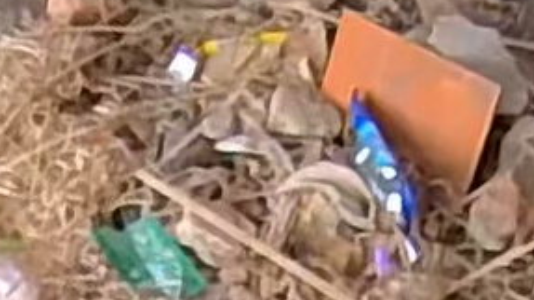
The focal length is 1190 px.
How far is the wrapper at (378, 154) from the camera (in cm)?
107.3
